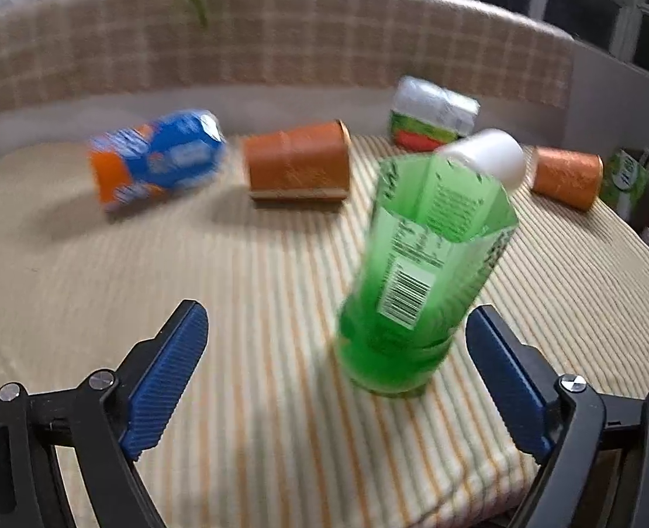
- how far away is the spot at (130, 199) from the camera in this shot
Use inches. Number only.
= 11.9
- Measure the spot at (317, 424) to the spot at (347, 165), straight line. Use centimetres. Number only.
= 19.6
